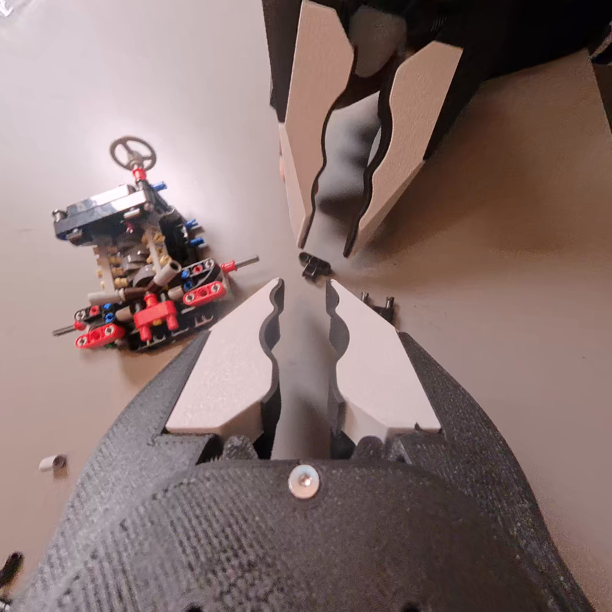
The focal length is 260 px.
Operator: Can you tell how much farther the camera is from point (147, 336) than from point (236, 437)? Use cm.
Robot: About 8.5 centimetres
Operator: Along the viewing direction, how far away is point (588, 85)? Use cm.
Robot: About 20.0 centimetres
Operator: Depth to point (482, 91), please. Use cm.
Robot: About 20.4 centimetres
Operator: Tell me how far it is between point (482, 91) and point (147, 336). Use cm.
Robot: About 30.3 centimetres
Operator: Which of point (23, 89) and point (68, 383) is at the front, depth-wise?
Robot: Point (68, 383)
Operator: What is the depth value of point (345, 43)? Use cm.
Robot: About 10.5 centimetres
